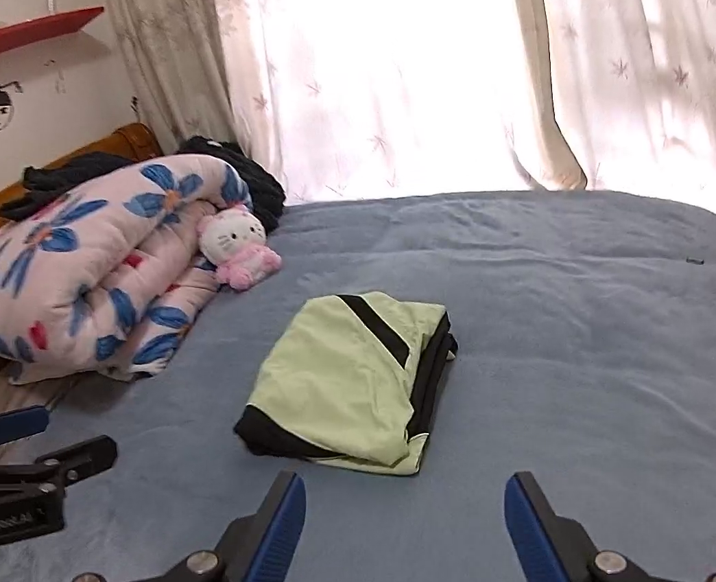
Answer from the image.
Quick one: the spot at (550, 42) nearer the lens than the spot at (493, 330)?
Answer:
no
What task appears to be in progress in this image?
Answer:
A robot appears to be folding or handling a garment on a bed.
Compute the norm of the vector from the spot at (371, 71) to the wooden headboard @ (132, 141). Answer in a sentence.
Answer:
The distance separating the spot at (371, 71) and the wooden headboard @ (132, 141) is roughly 99.2 cm.
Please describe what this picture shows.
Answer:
The picture shows a folded light green and black garment on a bed with a grey-blue cover, with a floral quilt and a pink and white plush toy to the left, bright curtains behind, and dark gripper parts in the foreground.
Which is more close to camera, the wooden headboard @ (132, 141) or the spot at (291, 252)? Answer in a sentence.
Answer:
Measured from the camera, the closer of the wooden headboard @ (132, 141) and the spot at (291, 252) is the spot at (291, 252).
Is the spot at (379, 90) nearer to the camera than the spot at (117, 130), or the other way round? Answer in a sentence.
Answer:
Between the spot at (379, 90) and the spot at (117, 130), the nearer to the camera turns out to be the spot at (379, 90).
